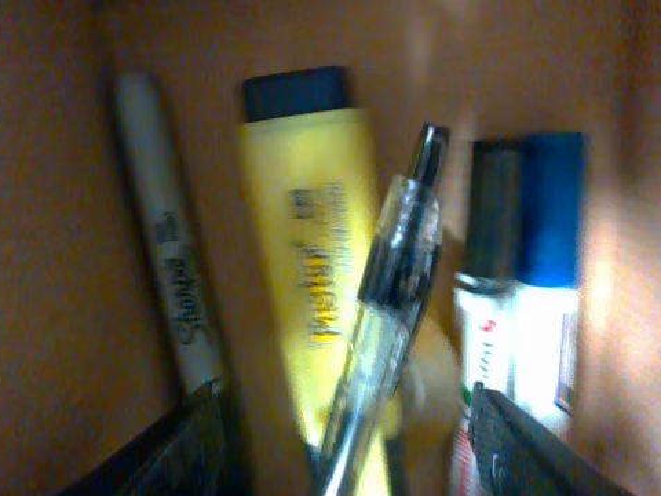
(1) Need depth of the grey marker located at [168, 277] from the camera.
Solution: Around 4.6 inches.
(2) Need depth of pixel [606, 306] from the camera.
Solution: Around 5.0 inches.
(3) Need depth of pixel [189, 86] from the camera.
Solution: Around 4.5 inches.
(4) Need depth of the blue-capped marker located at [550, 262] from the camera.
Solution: Around 4.2 inches.
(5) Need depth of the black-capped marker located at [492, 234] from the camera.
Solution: Around 4.3 inches.
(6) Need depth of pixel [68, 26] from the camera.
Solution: Around 3.9 inches.
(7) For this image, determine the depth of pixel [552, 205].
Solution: It's about 4.2 inches away.
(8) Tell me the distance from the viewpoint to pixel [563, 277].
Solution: It's roughly 4.3 inches from the lens.
